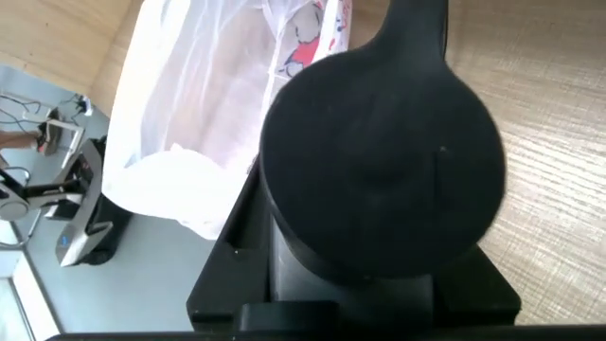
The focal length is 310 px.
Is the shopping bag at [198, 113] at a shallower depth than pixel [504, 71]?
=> no
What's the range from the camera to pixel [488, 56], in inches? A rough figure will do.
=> about 11 inches
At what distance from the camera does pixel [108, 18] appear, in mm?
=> about 632 millimeters
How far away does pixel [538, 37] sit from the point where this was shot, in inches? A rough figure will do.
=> about 10 inches
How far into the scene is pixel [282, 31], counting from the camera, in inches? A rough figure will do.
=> about 15 inches
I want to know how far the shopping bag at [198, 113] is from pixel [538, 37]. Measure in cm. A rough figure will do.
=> about 38 centimeters
